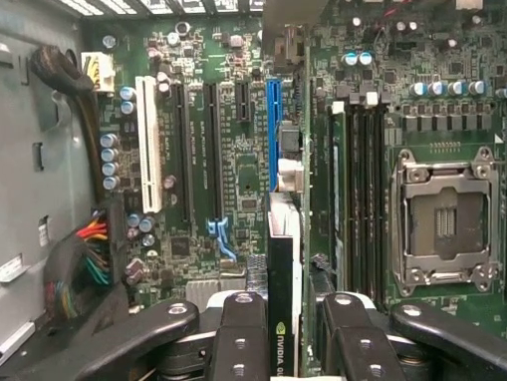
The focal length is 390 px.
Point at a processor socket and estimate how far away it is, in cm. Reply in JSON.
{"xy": [444, 203], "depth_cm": 26.7}
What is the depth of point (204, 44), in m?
0.256
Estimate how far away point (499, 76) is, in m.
0.265
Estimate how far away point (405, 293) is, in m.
0.272
